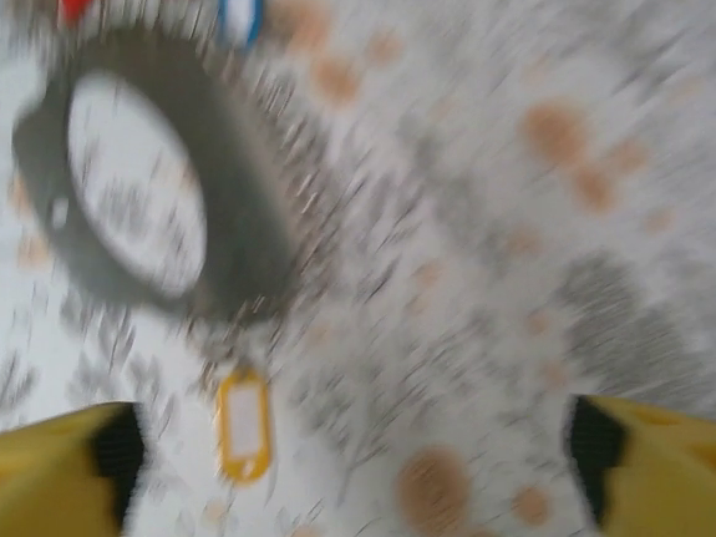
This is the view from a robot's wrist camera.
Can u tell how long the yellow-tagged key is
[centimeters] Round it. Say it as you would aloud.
five centimetres
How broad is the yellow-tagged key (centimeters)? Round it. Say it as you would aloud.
two centimetres
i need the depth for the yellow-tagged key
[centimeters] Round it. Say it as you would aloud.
twenty-two centimetres
